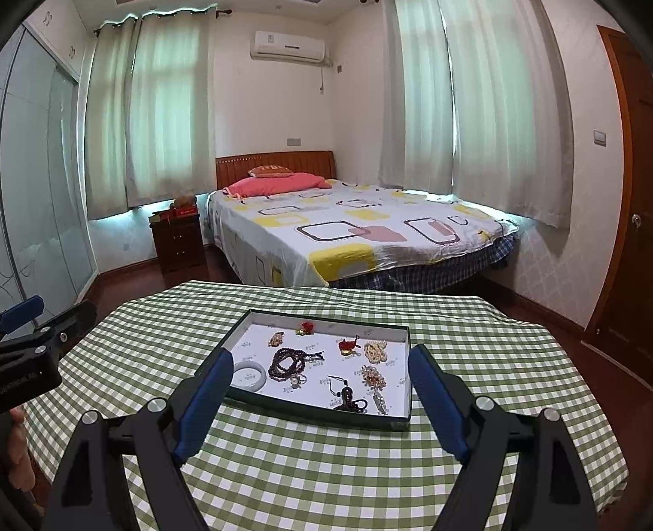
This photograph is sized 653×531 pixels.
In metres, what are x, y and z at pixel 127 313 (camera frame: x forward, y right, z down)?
(0.568, -0.552, 0.125)

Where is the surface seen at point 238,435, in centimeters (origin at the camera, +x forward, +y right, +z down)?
(29.2, -12.1, 23.3)

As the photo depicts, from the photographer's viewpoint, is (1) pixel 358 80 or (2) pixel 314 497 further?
(1) pixel 358 80

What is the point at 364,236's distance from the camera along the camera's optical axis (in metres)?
0.908

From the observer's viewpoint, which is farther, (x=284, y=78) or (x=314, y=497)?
(x=284, y=78)

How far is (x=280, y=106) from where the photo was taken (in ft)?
8.273

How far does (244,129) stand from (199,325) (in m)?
2.516

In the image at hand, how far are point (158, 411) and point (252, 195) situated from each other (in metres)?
2.237

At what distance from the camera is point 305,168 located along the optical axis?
286.1 centimetres

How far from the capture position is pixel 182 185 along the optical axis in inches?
85.77

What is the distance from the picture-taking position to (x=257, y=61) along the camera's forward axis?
2.176 metres

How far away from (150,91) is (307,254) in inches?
95.82

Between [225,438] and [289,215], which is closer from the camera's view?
[225,438]

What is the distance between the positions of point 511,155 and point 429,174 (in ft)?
2.284

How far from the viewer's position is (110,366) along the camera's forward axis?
37.8cm

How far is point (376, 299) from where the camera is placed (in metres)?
0.678

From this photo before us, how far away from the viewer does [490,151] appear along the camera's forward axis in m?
1.339

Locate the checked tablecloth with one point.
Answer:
(328,468)
